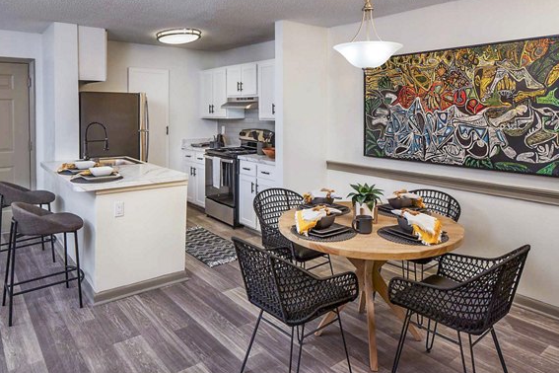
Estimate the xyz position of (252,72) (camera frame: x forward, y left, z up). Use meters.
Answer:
(5.42, 0.34, 1.47)

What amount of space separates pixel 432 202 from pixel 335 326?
136 centimetres

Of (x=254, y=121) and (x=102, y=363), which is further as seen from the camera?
(x=254, y=121)

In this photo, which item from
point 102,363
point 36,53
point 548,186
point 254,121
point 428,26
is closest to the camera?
point 102,363

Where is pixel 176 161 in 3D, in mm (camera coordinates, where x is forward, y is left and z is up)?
(6598, 1608, 395)

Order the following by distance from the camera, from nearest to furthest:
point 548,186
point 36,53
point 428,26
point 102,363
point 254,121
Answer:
1. point 102,363
2. point 548,186
3. point 428,26
4. point 36,53
5. point 254,121

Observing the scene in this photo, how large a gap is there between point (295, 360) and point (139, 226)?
66.2 inches

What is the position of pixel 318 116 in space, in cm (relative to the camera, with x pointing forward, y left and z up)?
(482, -45, 80)

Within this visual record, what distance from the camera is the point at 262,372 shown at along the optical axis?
244cm

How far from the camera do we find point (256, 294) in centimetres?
230

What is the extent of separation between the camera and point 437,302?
2182 millimetres

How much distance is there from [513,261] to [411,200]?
110cm

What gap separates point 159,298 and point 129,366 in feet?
3.07

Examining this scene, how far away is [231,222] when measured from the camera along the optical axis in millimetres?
5494

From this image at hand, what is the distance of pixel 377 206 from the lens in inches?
117

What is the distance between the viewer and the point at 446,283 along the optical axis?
2.47 m

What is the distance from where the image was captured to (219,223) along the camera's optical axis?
18.7 feet

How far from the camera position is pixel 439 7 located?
369cm

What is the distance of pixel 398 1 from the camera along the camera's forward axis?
3.61 m

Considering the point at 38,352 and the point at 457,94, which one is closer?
the point at 38,352

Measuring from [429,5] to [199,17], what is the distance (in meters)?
2.21

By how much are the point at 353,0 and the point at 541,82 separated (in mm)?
1611

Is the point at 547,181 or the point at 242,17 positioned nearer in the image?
the point at 547,181
